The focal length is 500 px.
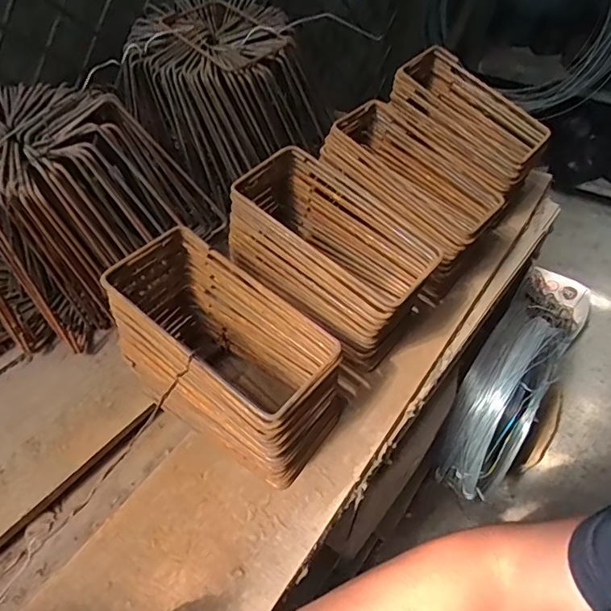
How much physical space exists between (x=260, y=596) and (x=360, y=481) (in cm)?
12.8

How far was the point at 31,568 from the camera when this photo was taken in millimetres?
442

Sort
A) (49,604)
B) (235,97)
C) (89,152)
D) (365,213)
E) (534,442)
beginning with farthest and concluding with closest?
(534,442) → (235,97) → (365,213) → (89,152) → (49,604)

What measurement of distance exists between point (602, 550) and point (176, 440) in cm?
38.9

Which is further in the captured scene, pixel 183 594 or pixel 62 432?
pixel 62 432

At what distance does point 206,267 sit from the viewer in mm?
483

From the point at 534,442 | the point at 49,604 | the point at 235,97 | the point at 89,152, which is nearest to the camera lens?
the point at 49,604

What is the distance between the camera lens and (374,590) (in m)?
0.32

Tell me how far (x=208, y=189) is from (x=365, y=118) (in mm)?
224

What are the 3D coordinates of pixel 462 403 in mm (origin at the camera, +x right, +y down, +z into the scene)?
(284, 177, 909)

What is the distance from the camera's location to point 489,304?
24.74 inches

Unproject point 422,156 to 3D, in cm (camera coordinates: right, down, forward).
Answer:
(14.5, -18.4, 62.1)

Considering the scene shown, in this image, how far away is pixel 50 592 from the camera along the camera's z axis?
0.40 metres

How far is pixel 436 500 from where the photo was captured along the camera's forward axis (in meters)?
1.41

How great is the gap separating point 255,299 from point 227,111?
270 millimetres

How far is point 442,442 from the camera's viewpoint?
3.003 ft

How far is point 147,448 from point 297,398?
22.7 centimetres

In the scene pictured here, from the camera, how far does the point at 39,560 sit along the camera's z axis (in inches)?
17.59

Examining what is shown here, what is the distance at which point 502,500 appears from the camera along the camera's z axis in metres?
1.47

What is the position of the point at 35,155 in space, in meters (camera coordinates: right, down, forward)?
(-0.263, -0.147, 0.489)

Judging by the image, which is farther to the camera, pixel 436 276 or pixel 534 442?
pixel 534 442

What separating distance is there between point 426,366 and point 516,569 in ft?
0.84
